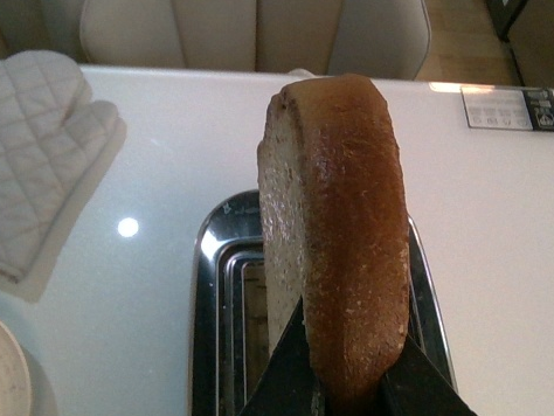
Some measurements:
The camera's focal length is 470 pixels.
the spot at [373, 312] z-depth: 71 millimetres
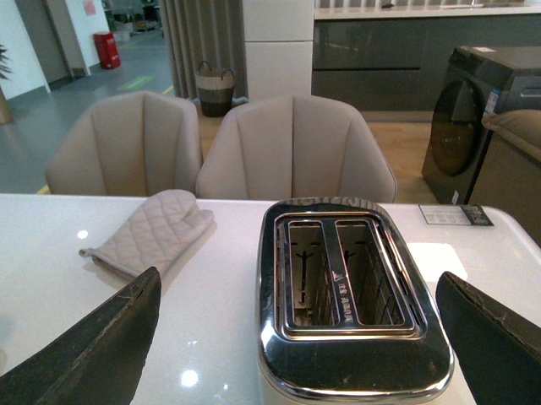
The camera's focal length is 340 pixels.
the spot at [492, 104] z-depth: 1559 millimetres
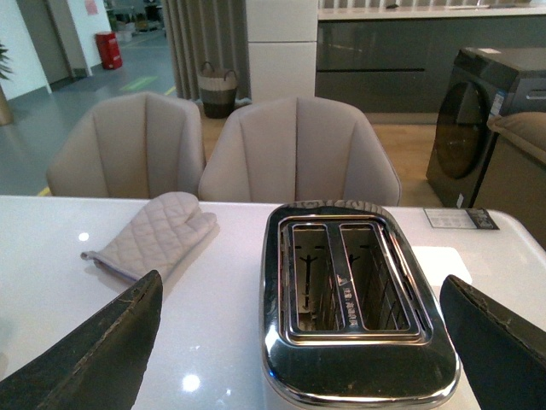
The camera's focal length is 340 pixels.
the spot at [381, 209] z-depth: 407 millimetres
